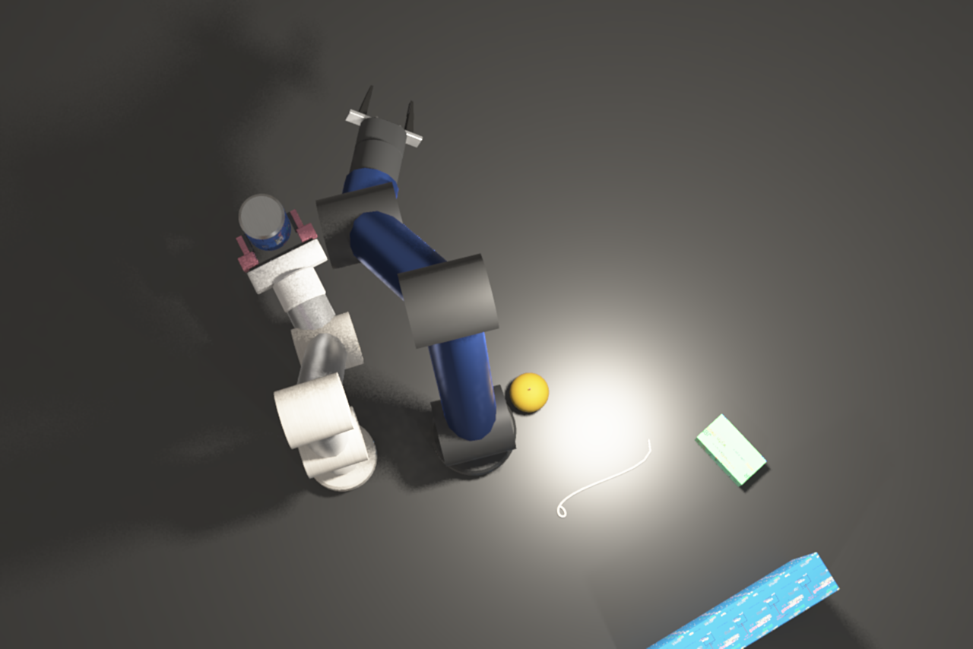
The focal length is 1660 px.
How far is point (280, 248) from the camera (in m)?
2.57
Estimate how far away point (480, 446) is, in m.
2.39
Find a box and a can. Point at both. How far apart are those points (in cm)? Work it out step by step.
Box: pixel (730, 450), depth ≈ 247.1 cm
Can: pixel (264, 222), depth ≈ 236.1 cm
Offset across the image ≈ 75.7 cm
Depth offset = 247.1 − 236.1 = 11.0 cm
Distance = √(offset across the image² + depth offset²) = √(75.7² + 11.0²) = 76.5 cm
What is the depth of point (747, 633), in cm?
226.4
